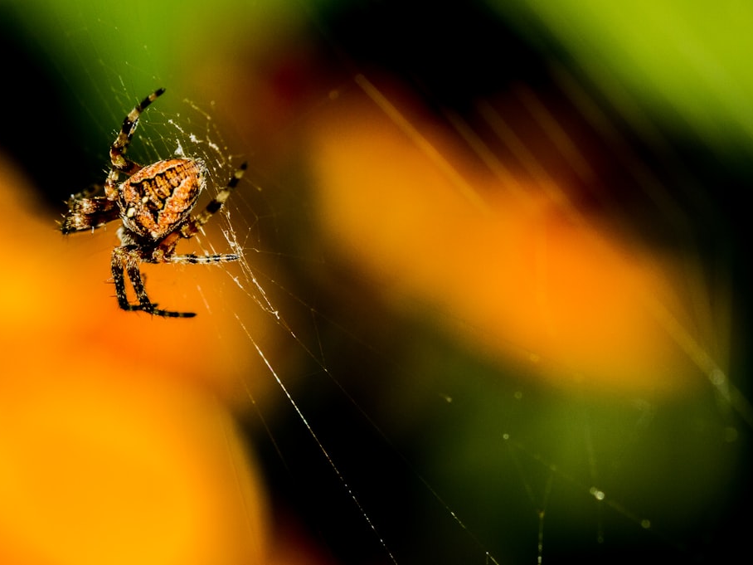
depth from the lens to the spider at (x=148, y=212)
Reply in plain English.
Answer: It's about 2.8 inches away.
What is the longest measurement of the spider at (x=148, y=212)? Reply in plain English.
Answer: I'd guess 1.0 inches.
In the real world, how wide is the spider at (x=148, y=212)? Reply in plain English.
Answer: 0.7 inches
